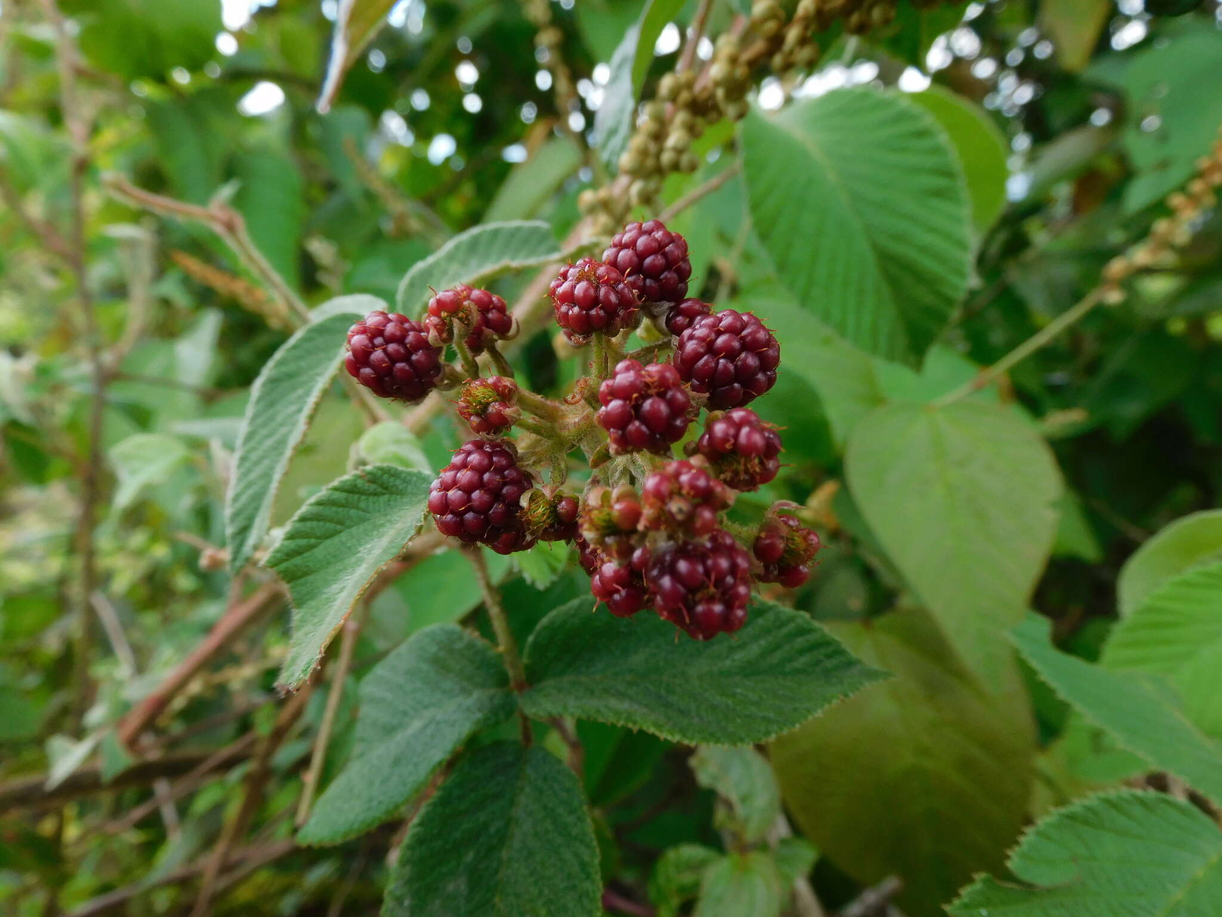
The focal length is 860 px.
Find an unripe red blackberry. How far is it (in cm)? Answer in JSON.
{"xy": [483, 497], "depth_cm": 10.7}
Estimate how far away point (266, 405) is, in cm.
13.8
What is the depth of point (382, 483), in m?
0.118
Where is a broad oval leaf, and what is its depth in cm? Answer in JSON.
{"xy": [690, 675], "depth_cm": 13.3}
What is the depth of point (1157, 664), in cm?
18.5
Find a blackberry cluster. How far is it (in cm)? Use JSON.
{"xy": [619, 429], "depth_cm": 10.3}
